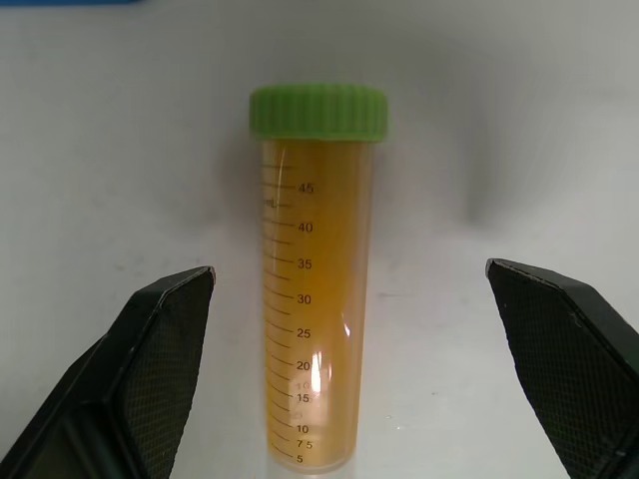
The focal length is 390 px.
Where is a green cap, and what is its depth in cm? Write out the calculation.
Position in the image: (301, 112)
Opposite edges: (251, 110), (386, 114)
Size in the image = sqrt((386 - 251)**2 + (114 - 110)**2) = 135 px
True size ~ 3.3 cm
Distance = focal length * true size / size in the image = 390 * 3.3 / 135 = 9.5 cm
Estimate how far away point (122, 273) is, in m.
0.13
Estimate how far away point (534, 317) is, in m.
0.08
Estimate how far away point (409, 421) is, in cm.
13.1
